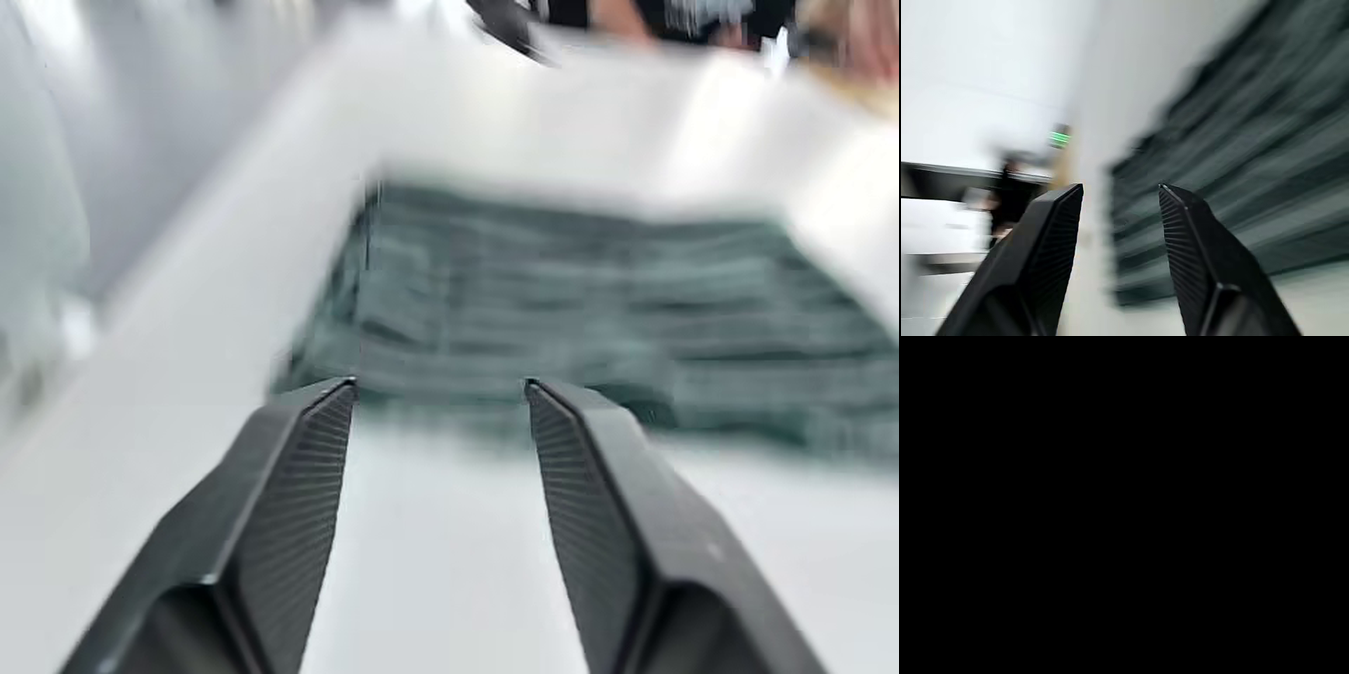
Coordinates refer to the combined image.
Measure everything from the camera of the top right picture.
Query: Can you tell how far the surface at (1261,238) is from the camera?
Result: About 15.5 centimetres.
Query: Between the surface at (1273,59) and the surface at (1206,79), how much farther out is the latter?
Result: The surface at (1206,79) is 6.5 centimetres farther back.
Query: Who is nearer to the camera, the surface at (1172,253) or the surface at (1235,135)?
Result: It's the surface at (1172,253).
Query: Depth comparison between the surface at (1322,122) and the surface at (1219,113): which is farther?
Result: Probably the surface at (1219,113).
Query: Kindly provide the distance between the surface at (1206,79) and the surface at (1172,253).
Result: Straight line: 22.3 centimetres.
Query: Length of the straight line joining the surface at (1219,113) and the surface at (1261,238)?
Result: About 12.4 centimetres.
